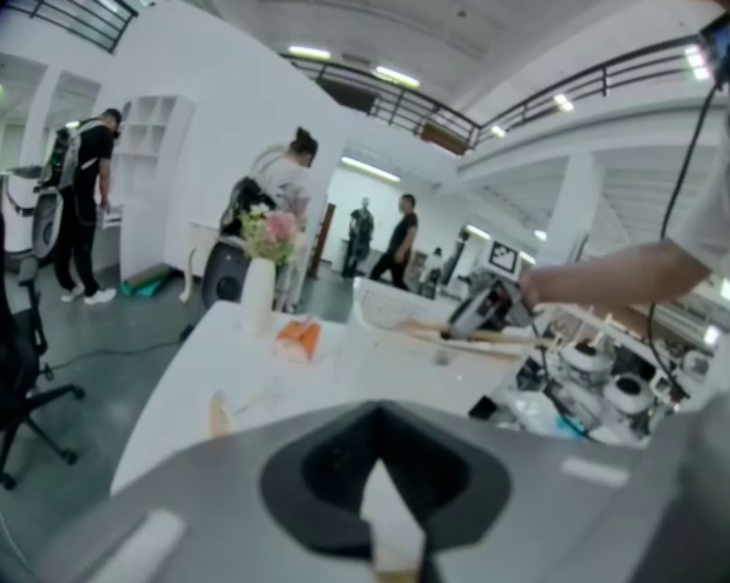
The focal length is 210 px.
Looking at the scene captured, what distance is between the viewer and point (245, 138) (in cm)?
161.5

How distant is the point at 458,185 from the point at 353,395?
13.082ft

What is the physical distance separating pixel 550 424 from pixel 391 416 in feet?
6.633

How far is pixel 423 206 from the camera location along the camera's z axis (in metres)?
4.162

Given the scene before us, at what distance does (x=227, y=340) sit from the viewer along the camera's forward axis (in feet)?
1.469

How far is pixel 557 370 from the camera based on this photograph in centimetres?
104.6

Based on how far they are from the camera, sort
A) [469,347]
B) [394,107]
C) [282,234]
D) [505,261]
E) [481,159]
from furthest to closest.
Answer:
[394,107], [481,159], [282,234], [469,347], [505,261]

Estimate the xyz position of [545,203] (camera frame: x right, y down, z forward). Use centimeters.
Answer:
(290.5, -147.2, 258.1)

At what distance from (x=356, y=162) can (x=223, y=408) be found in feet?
14.594

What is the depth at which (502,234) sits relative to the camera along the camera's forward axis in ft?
14.247

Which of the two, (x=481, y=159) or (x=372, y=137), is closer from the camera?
(x=481, y=159)

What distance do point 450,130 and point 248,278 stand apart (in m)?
4.263

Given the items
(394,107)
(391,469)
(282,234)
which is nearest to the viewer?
(391,469)

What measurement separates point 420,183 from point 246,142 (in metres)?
3.437

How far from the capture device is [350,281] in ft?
12.715

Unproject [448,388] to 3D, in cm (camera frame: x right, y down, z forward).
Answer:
(16.4, 19.3, 36.7)

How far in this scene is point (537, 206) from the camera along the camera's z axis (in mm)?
2872

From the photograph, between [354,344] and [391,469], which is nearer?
[391,469]

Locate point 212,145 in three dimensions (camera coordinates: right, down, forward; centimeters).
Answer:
(-152.1, -144.8, 158.4)

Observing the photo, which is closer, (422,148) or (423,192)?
(422,148)

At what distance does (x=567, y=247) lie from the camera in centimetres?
108.5

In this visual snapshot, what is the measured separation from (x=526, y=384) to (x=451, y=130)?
4099 millimetres

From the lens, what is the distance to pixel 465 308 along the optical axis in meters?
0.364
